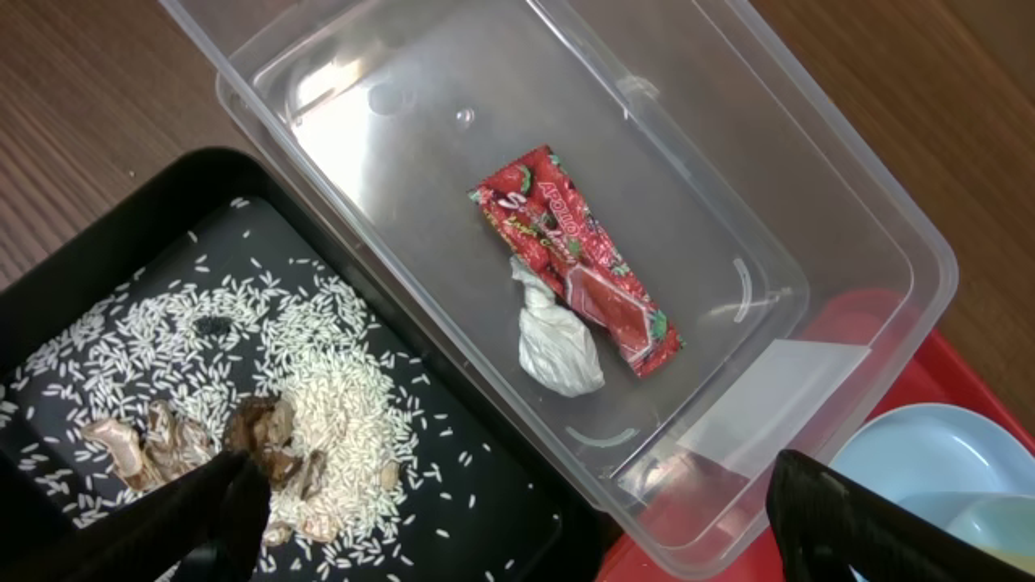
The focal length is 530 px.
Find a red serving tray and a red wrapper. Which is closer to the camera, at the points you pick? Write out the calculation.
Red serving tray: pixel (940, 379), depth ≈ 32.7 cm
Red wrapper: pixel (529, 199), depth ≈ 28.0 cm
Compare the depths: 28.0 < 32.7
Closer to the camera: red wrapper
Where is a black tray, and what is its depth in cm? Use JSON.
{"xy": [529, 524], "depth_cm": 27.7}
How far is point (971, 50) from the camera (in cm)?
37.6
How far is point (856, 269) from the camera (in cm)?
26.8
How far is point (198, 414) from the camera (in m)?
0.253
